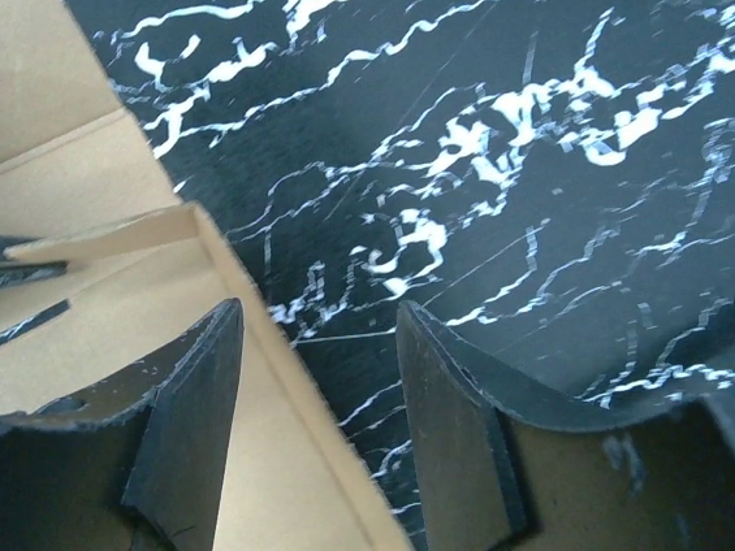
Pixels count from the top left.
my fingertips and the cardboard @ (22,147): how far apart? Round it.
about 15 centimetres
